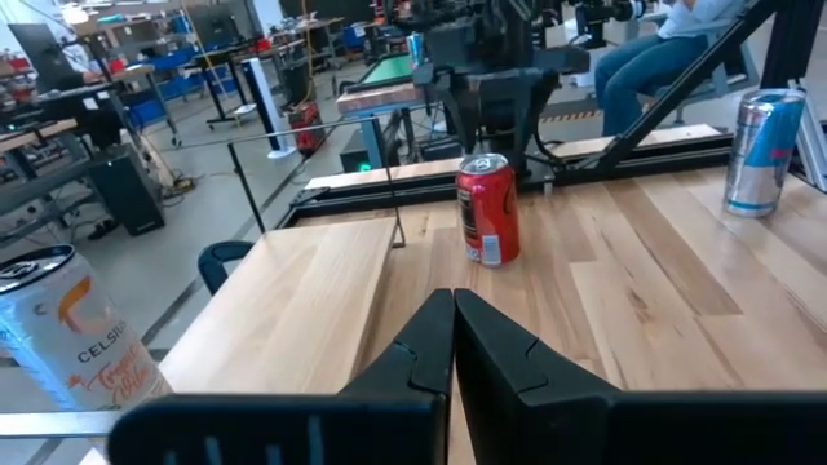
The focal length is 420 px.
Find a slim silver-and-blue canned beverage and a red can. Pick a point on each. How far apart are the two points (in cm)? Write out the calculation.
Slim silver-and-blue canned beverage: pixel (770, 110), depth ≈ 42.5 cm
Red can: pixel (486, 191), depth ≈ 44.8 cm
Difference across the image ≈ 30.0 cm
Depth difference = 44.8 − 42.5 = 2.3 cm
Distance = √(difference across the image² + depth difference²) = √(30.0² + 2.3²) = 30.1 cm
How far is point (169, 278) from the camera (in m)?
2.398
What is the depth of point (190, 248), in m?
2.715
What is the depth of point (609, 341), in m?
0.372
